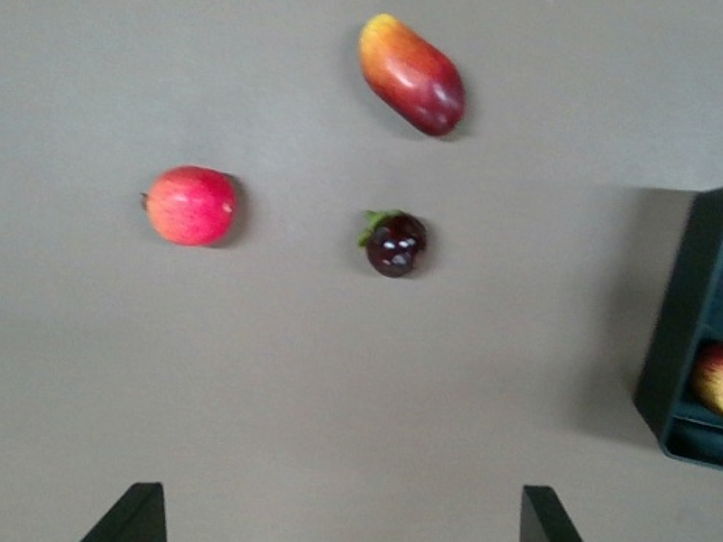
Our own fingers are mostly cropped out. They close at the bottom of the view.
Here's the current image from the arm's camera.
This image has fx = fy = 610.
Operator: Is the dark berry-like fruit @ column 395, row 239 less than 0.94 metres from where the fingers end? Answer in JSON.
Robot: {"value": true}
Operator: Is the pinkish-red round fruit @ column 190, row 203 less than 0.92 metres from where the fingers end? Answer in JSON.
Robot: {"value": true}
